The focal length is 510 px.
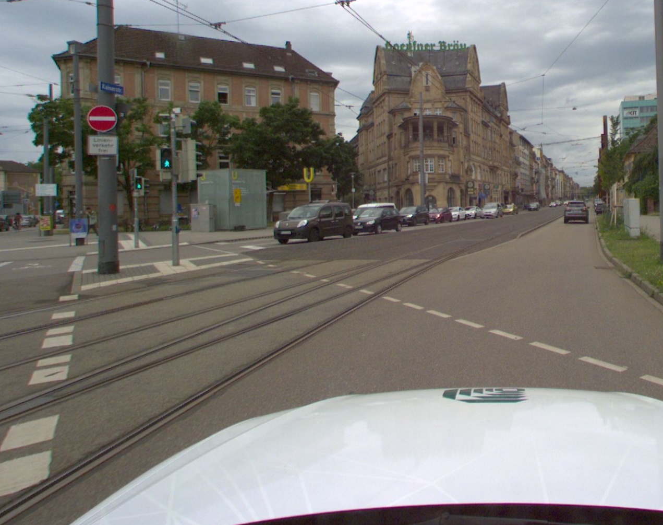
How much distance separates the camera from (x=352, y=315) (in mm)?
7186

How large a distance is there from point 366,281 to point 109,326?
433 cm

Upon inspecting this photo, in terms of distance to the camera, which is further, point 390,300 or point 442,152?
point 442,152

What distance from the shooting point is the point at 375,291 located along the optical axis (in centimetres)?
907

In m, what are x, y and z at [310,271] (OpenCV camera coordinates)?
(-0.39, 0.19, 12.26)

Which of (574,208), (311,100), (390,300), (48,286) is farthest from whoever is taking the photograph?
(311,100)

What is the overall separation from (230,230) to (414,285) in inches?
1132

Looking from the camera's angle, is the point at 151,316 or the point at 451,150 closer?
the point at 151,316

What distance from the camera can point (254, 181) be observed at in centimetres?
3823

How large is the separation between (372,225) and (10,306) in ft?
61.2

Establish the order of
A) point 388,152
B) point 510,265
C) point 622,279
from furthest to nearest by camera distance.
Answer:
point 388,152 > point 510,265 > point 622,279

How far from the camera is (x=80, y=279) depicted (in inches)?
523

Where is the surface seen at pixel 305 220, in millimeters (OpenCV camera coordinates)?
(-950, -1793, 22766)

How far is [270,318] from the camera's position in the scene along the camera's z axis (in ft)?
24.7

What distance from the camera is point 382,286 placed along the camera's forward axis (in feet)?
31.6

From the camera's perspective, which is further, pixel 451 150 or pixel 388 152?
pixel 388 152

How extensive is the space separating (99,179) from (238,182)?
15.9m

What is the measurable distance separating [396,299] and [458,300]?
1.03m

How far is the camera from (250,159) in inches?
1837

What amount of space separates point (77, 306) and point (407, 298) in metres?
5.28

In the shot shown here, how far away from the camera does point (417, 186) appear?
61159 millimetres

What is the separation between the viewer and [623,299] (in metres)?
7.02

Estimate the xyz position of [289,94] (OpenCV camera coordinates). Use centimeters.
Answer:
(-429, -1800, 5689)
